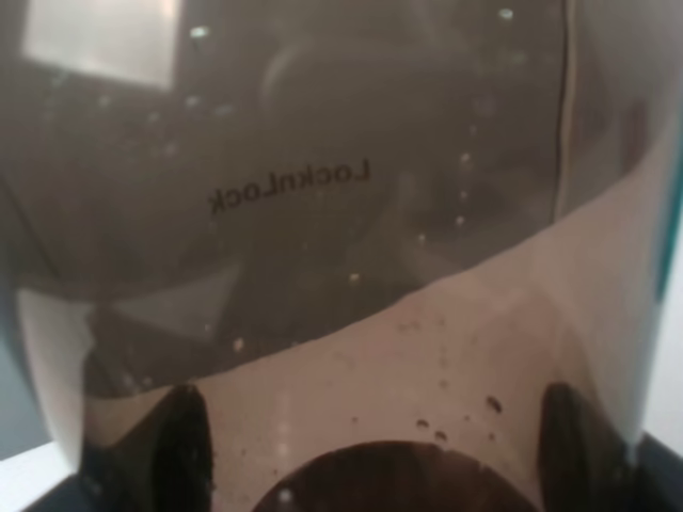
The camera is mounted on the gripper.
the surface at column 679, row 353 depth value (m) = 0.23
